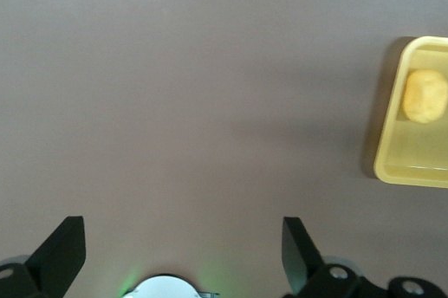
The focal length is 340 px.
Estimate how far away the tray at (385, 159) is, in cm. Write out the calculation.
Real size ≈ 26.4 cm
Edges: (420, 185), (432, 36)
Apparent size = √((432 − 420)² + (185 − 36)²) = 149 px
Depth = focal length × real size ÷ apparent size = 340 × 26.4 ÷ 149 = 60.2 cm
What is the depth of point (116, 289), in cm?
70.3
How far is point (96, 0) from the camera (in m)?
0.548
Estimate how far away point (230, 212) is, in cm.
64.7
